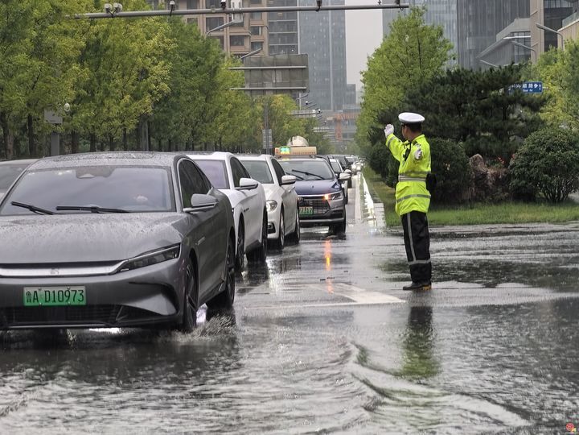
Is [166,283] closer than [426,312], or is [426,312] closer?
[166,283]

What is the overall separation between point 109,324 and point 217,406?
2226mm

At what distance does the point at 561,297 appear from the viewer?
10.7m

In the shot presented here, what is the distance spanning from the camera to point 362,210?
108 feet

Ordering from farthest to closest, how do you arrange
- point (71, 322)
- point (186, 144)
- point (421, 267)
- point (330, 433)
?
point (186, 144) → point (421, 267) → point (71, 322) → point (330, 433)

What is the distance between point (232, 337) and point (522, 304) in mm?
2803

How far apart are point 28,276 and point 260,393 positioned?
8.02 feet

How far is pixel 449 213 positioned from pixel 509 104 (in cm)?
650

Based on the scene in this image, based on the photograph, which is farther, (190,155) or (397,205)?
(190,155)

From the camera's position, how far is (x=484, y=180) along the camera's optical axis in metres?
27.7

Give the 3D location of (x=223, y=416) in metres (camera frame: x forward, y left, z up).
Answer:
(6.15, 0.34, -1.02)

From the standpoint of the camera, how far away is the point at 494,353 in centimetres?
792

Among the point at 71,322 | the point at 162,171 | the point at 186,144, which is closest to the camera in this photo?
the point at 71,322

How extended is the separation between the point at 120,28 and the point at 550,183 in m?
25.6

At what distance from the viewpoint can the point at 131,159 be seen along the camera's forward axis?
1034cm

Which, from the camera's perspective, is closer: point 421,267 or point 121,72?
point 421,267

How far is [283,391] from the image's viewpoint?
679 centimetres

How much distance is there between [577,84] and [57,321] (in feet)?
186

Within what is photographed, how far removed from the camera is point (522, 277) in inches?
496

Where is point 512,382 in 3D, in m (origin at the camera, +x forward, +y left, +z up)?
(6.89, -1.28, -0.95)

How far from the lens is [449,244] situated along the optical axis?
17719 mm

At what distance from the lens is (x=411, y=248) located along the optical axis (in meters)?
12.1

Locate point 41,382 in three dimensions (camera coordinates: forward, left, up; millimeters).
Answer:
(7285, 1509, -1001)
